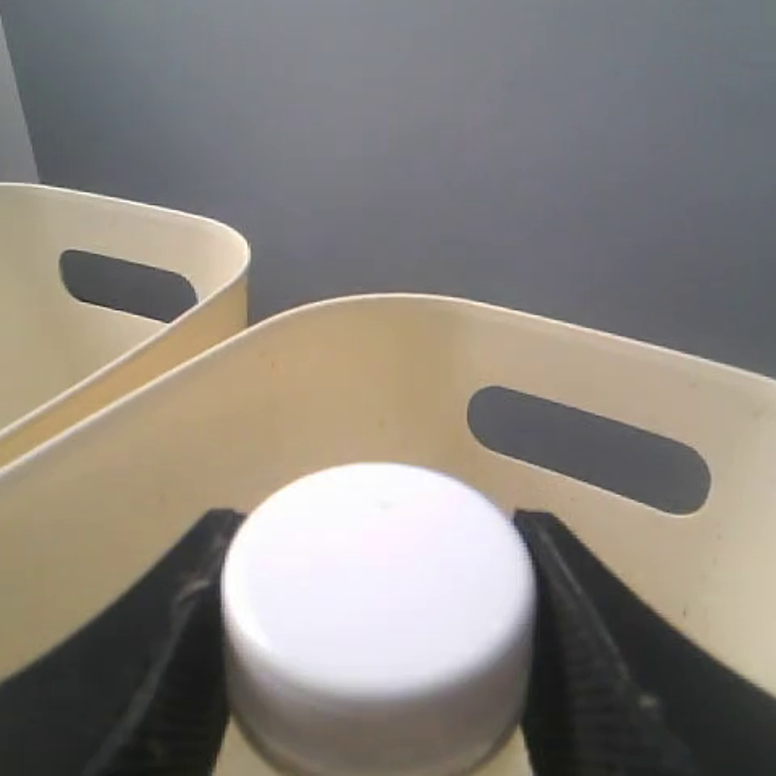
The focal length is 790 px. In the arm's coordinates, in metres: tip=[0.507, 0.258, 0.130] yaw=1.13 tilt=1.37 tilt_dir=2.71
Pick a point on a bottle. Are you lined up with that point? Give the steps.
Bottle: at (379, 611)
Where the gripper would land, going straight down: (382, 565)
Gap right in the image ≈ -0.001 m
Gap up in the image ≈ -0.024 m
Image right, in the arm's axes = (cos(yaw), sin(yaw)) = (cos(1.13), sin(1.13)) = (0.427, 0.904)
Image up, in the arm's axes = (-sin(yaw), cos(yaw)) = (-0.904, 0.427)
Move = gap right * image right + gap up * image up = -0.001 * (0.427, 0.904) + (-0.024) * (-0.904, 0.427) = (0.021, -0.011) m
New position = tip + move = (0.507, 0.258) + (0.021, -0.011) = (0.528, 0.247) m
Distance to move = sqrt(0.021^2 + (-0.011)^2) = 0.024 m
Lined up (within 0.02 m)? 0.024 >= 0.02, so no
